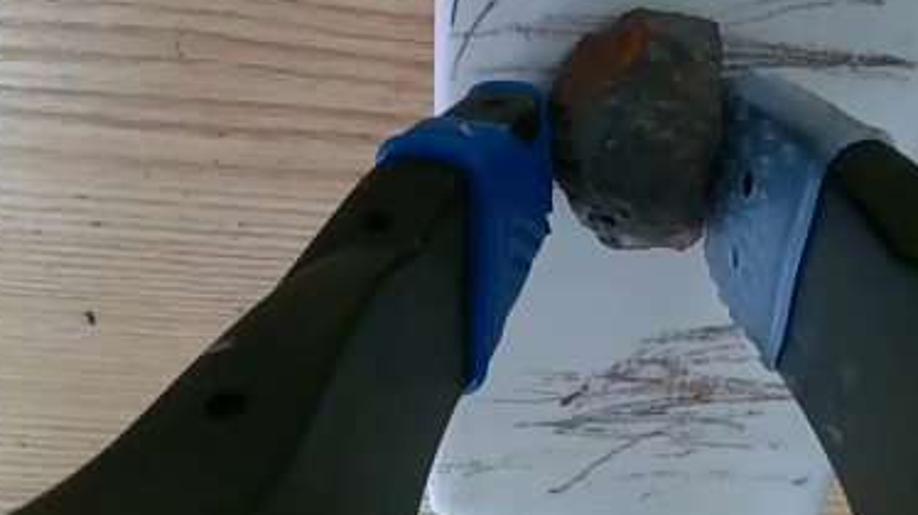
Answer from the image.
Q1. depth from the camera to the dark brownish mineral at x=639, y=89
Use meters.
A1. It's 0.122 meters away.

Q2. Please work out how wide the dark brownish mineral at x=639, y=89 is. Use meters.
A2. The dark brownish mineral at x=639, y=89: about 0.022 meters.

